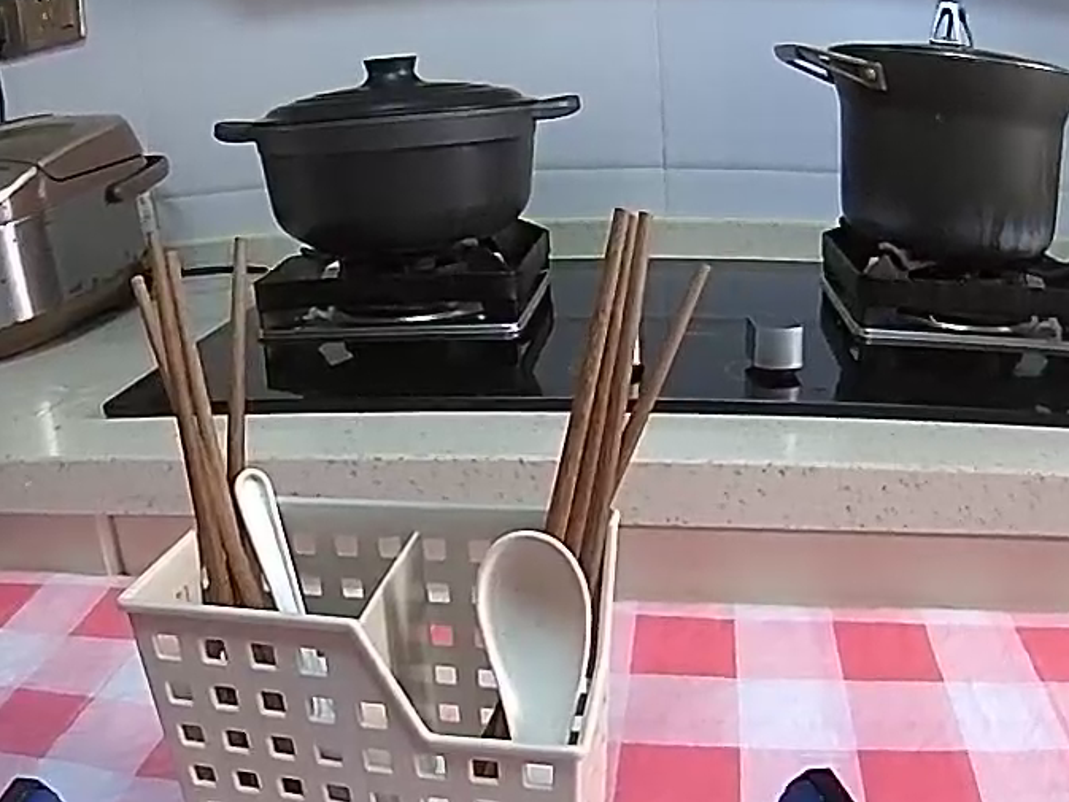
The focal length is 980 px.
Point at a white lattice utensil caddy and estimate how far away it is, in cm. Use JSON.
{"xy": [343, 785], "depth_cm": 31.3}
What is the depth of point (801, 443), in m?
0.510
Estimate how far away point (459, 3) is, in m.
0.956
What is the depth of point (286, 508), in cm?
36.6
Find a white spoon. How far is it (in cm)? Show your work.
Position in the image: (539, 626)
Edges: (483, 638), (591, 638)
Span in the image = 591 - 483 = 108 px
Physical span: about 3.4 cm
Depth = focal length * physical span / span in the image = 980 * 3.4 / 108 = 30.9 cm
